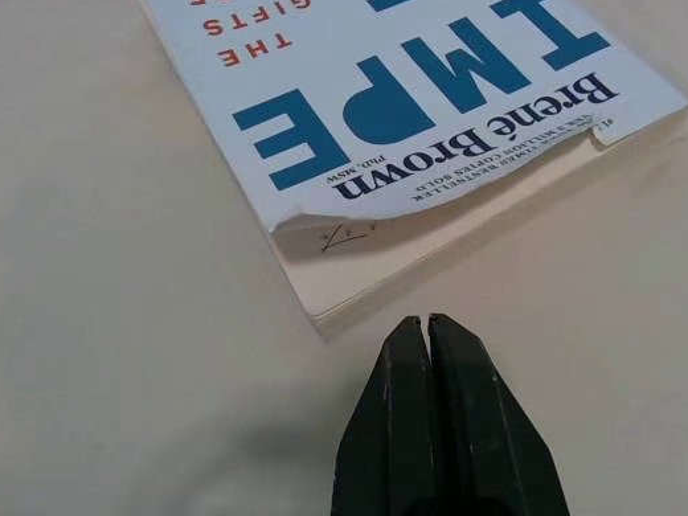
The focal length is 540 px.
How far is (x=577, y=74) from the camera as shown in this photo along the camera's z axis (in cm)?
17.2

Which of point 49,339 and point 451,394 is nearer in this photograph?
point 451,394

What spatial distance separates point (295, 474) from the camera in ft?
0.502

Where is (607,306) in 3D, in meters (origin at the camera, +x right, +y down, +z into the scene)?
(0.076, 0.014, 0.149)

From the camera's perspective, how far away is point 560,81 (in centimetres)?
17.2

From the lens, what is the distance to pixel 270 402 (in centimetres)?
16.2

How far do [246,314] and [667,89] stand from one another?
0.154m

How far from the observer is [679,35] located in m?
0.185

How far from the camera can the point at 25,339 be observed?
7.61 inches

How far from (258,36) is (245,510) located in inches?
6.15

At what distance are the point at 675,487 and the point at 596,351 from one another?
0.038m

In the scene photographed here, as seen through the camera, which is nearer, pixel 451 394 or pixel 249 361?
pixel 451 394

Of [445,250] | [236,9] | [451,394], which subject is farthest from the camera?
[236,9]

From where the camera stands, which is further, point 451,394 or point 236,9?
point 236,9

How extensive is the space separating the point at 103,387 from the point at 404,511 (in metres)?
0.143

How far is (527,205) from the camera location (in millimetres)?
161

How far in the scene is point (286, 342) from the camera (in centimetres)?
16.9

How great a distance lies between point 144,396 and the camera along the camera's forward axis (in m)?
0.173

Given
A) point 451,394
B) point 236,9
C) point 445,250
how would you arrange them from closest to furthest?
1. point 451,394
2. point 445,250
3. point 236,9

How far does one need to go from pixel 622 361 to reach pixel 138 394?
146mm

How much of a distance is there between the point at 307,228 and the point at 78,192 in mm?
117

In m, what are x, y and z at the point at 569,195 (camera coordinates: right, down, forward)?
(0.071, -0.020, 0.164)

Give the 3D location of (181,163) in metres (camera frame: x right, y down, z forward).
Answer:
(-0.063, -0.037, 0.214)
